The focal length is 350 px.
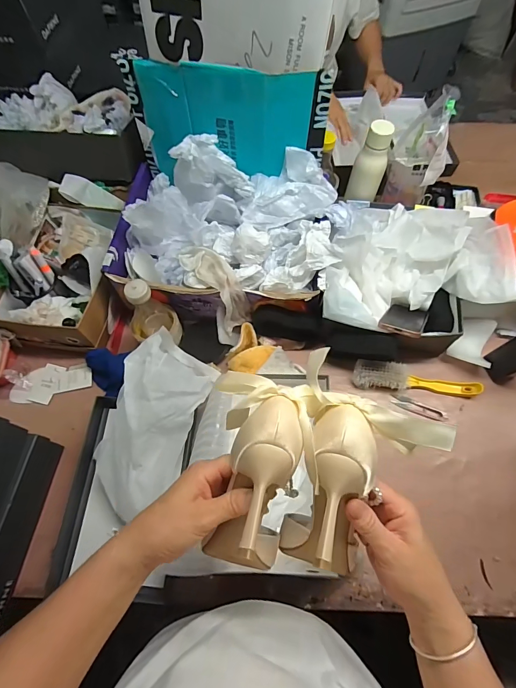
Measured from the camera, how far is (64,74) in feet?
2.562

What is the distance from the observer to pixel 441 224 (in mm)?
655

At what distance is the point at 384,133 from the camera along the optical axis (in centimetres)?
67.4

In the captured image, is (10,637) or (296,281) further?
(296,281)

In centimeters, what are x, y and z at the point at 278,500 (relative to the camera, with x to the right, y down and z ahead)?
(3.5, 26.4, 59.8)

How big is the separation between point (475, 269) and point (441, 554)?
1.636 feet

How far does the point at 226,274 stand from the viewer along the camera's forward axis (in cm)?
61.3

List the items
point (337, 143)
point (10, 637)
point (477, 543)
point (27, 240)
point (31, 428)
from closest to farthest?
1. point (10, 637)
2. point (477, 543)
3. point (31, 428)
4. point (27, 240)
5. point (337, 143)

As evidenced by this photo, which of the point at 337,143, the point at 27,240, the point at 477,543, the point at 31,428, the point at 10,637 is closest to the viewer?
the point at 10,637

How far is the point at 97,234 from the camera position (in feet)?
2.574

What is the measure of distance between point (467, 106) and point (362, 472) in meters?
2.535

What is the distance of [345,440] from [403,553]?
0.370 ft

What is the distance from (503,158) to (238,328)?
3.126ft

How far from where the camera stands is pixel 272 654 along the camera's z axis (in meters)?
0.337

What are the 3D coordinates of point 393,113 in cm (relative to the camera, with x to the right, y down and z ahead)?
(40.5, -68.9, 105.9)

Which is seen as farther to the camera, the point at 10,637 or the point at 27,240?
the point at 27,240

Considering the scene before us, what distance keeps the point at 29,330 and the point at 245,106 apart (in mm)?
565

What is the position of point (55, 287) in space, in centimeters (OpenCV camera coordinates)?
(-40.4, -11.3, 70.8)

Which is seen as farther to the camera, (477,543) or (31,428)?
(31,428)

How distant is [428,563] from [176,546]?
0.701 feet

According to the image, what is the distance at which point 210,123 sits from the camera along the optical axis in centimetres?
65.0

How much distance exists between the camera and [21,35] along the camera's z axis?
0.697 metres

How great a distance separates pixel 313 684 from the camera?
30.8 centimetres
